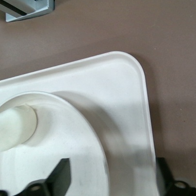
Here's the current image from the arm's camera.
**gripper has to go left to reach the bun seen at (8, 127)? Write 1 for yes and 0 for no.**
1

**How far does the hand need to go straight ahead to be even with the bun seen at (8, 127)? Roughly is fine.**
Something like 5 centimetres.

